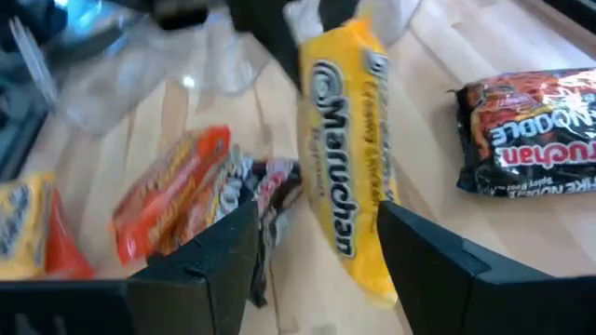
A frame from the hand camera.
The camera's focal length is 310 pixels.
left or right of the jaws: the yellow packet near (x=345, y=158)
right
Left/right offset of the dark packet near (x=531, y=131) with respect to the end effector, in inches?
right: 6.3in
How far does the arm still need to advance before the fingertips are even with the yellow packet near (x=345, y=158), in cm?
approximately 4.2cm
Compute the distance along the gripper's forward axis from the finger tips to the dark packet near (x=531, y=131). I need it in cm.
approximately 11.9cm
